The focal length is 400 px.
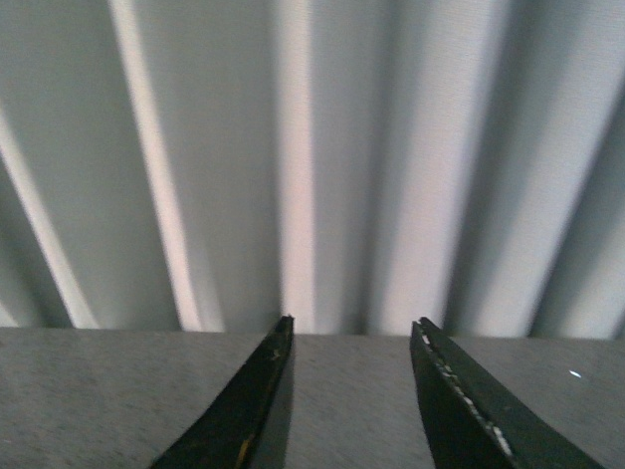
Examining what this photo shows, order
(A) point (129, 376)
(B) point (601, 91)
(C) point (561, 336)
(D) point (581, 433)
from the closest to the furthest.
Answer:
(B) point (601, 91) → (D) point (581, 433) → (A) point (129, 376) → (C) point (561, 336)

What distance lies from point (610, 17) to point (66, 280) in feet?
1.847

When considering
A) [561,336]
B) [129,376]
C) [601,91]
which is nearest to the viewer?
[601,91]

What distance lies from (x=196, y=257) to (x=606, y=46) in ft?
1.342

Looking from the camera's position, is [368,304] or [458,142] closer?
[458,142]

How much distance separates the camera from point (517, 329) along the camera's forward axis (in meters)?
0.465

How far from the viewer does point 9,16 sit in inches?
12.01

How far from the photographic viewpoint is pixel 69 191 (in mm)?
384

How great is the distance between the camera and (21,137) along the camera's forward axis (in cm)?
35.4

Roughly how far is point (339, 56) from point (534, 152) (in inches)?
8.10

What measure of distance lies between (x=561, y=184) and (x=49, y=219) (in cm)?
49.7

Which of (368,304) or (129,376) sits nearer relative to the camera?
(129,376)

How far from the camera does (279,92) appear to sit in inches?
14.08

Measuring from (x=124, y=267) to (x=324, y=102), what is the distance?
295mm

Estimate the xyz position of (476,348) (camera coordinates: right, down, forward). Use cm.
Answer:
(19.2, 13.3, 46.3)

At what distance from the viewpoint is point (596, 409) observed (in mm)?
388

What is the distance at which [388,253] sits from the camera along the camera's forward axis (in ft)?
1.468

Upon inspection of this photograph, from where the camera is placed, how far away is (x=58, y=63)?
332 millimetres

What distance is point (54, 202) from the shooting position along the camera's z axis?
1.257 ft

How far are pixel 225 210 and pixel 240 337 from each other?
16.6 cm

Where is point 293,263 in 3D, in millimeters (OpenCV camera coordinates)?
(-22, 32, 443)

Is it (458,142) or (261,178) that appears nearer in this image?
(458,142)

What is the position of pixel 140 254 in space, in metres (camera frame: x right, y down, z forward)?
(-0.199, 0.023, 0.457)
